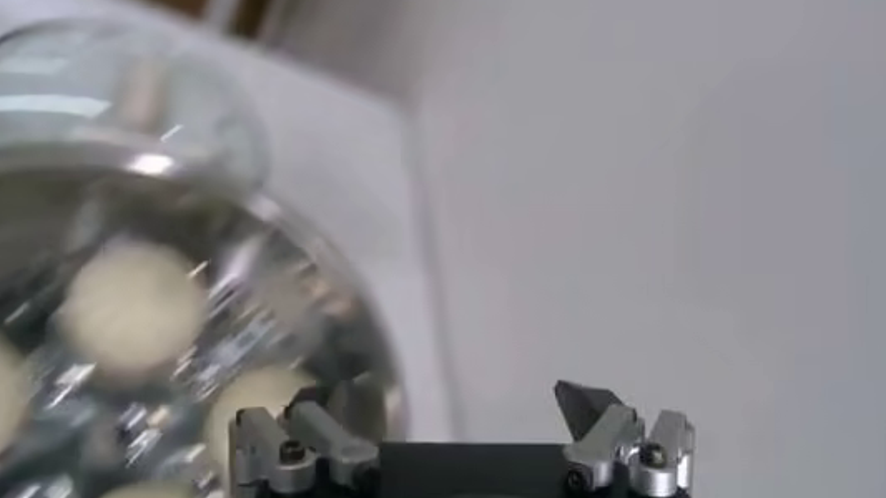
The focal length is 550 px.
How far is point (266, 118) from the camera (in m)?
0.702
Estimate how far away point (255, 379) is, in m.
0.339
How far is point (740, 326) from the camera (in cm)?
38.3
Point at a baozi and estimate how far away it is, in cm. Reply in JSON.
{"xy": [132, 304], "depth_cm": 31.2}
